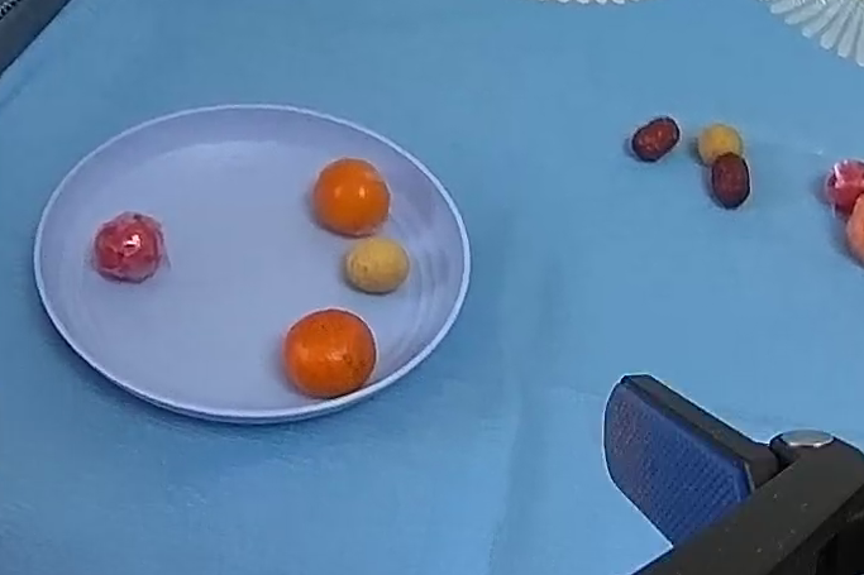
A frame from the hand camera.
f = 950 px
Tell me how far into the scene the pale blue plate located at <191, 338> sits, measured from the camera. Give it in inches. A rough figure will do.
Estimated at 16 inches.
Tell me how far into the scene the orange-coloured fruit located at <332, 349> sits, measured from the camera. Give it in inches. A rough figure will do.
Estimated at 15 inches.
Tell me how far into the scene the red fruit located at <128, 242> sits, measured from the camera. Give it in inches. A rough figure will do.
Estimated at 17 inches.
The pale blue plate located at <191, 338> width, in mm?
roughly 199 millimeters
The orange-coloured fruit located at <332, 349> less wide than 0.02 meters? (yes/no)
No.
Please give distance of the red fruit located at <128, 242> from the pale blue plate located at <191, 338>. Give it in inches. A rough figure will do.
Around 2 inches.
